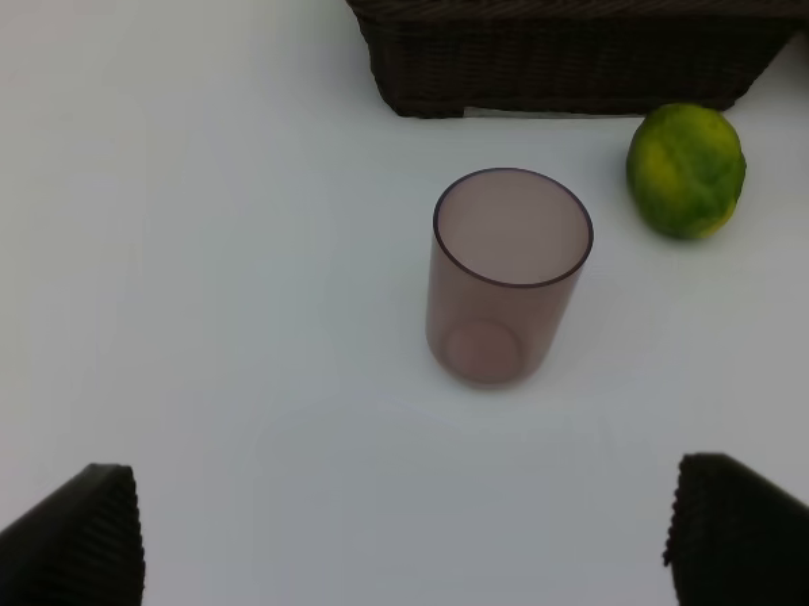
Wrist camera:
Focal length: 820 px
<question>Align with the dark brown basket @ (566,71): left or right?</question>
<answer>Right!</answer>
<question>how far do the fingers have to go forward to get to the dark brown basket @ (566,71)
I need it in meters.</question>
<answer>I'd say 0.397 meters.</answer>
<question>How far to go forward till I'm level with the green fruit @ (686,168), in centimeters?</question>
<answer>The green fruit @ (686,168): 31.7 centimeters.</answer>
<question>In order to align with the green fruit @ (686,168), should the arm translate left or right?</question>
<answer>The green fruit @ (686,168)? right.</answer>
